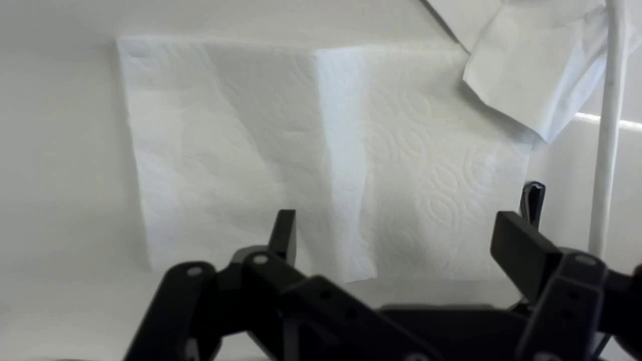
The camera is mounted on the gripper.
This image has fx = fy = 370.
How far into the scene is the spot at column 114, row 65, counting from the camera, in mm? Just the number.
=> 230
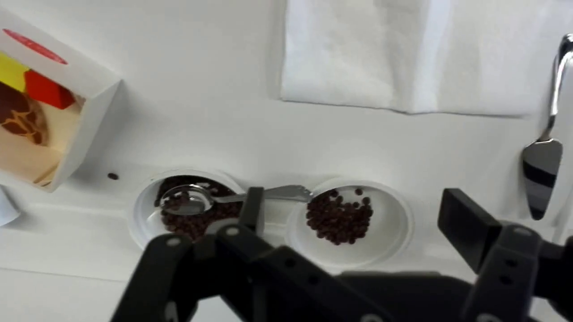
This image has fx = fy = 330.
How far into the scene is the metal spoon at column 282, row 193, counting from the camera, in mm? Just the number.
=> 327
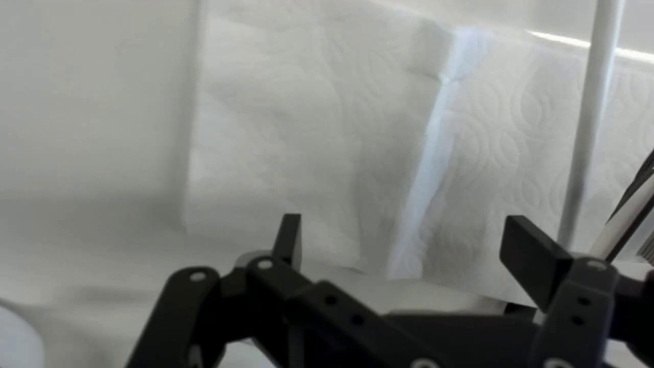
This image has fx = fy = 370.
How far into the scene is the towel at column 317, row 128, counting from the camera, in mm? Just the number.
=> 222
